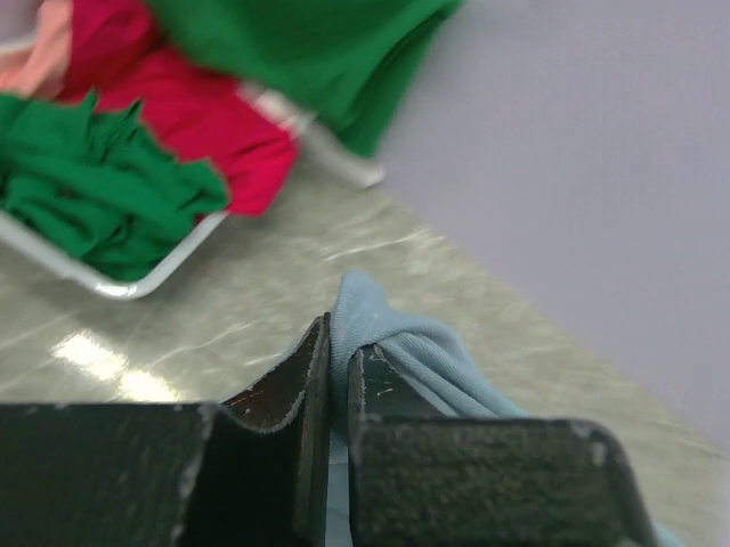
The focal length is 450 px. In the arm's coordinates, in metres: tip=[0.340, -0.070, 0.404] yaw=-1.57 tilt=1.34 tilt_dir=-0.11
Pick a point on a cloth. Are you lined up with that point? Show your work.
Cloth: pixel (87, 177)
Where the gripper would land if lowered vertically: (345, 329)
Offset right in the image ≈ -0.137 m
Offset up in the image ≈ 0.187 m
Image right, in the arm's axes = (cos(yaw), sin(yaw)) = (cos(-1.57), sin(-1.57)) = (0.001, -1.000)
Image up, in the arm's axes = (-sin(yaw), cos(yaw)) = (1.000, 0.001)
Move = offset right × image right + offset up × image up = -0.137 × (0.001, -1.000) + 0.187 × (1.000, 0.001) = (0.187, 0.137) m
Target = tip + move = (0.340, -0.070) + (0.187, 0.137) = (0.527, 0.067) m
Length of the move = √(0.187² + 0.137²) = 0.232 m
Lined up (within 0.02 m)? 0.232 ≥ 0.02, so no
